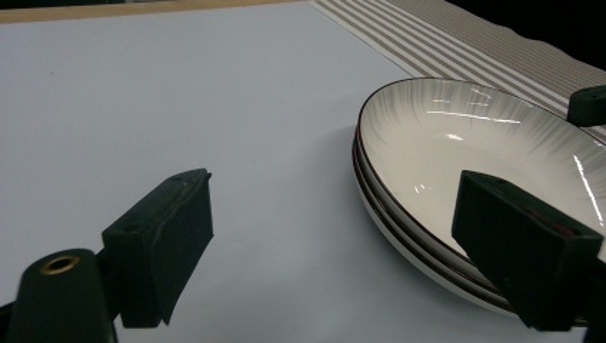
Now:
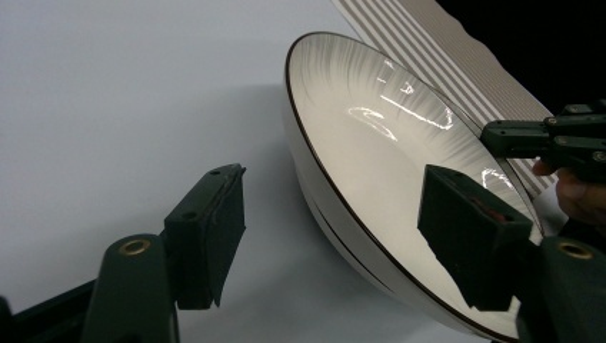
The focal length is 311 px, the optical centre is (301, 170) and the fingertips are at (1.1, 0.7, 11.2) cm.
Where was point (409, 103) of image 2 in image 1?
[479, 110]
